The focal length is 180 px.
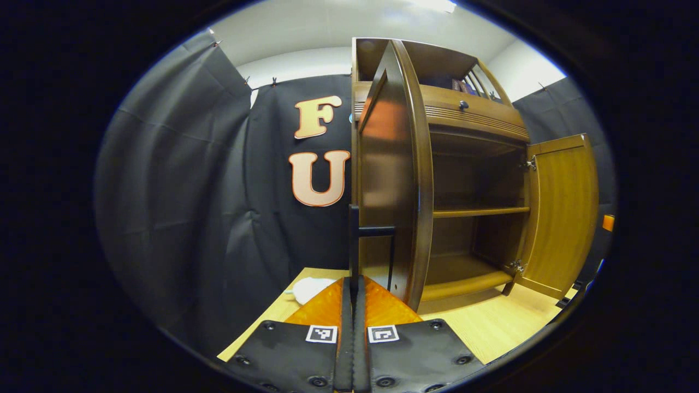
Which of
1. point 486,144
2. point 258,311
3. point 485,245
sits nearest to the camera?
point 486,144

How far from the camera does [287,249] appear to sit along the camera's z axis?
37.17 inches

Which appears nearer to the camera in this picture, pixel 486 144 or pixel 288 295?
pixel 486 144

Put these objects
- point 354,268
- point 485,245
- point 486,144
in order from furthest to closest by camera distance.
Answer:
point 485,245 → point 486,144 → point 354,268

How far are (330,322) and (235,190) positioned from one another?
0.894 meters

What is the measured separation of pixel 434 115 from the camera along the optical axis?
0.331 meters

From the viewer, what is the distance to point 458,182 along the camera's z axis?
0.658 m

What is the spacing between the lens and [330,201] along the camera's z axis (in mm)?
898

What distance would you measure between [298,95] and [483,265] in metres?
1.430

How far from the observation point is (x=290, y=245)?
95.2 centimetres

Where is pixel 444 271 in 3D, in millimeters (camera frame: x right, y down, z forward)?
(366, 321, 554)

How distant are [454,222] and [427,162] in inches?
27.68

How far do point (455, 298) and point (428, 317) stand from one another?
109mm

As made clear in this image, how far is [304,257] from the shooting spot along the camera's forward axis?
3.147 feet

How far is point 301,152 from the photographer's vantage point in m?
0.893

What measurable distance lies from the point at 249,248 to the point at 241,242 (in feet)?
0.196

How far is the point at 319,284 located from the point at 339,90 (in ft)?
3.736

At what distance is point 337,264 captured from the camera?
3.131 ft

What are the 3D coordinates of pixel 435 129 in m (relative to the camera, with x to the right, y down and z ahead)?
(0.198, -0.183, 0.340)

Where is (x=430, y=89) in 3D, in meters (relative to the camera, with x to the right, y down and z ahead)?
(0.208, -0.318, 0.331)

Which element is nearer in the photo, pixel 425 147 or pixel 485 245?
pixel 425 147

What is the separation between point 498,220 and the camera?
1.664 feet

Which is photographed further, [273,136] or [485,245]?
[273,136]
